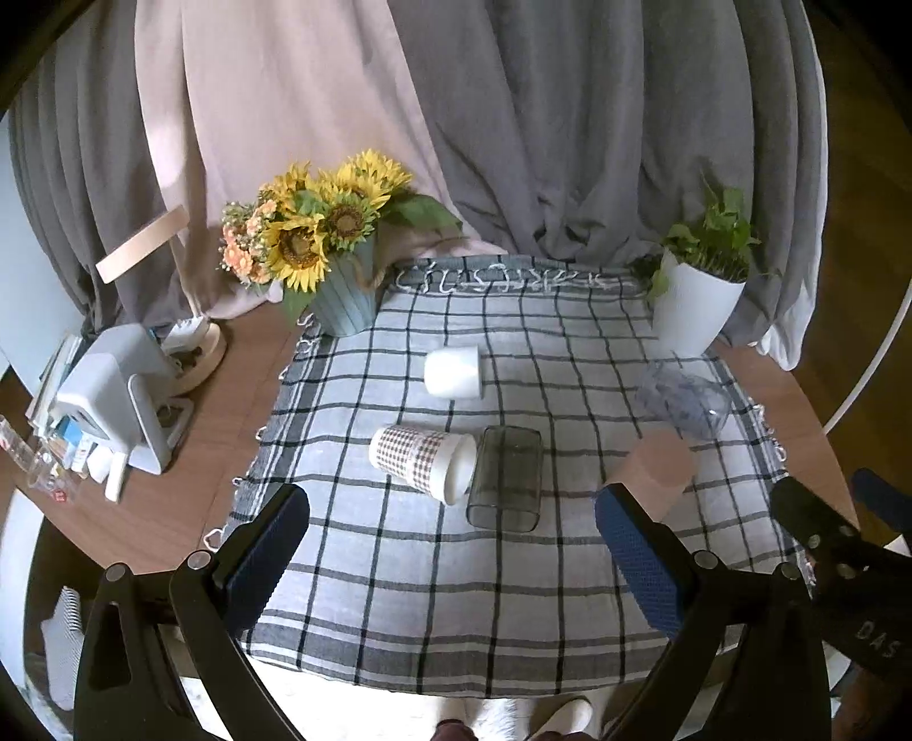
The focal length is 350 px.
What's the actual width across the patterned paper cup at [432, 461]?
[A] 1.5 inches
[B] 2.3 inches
B
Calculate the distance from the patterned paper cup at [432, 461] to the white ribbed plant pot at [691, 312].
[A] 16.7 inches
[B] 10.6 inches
A
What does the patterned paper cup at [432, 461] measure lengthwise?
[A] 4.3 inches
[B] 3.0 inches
A
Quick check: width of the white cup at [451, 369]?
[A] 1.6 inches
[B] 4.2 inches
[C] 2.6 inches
C
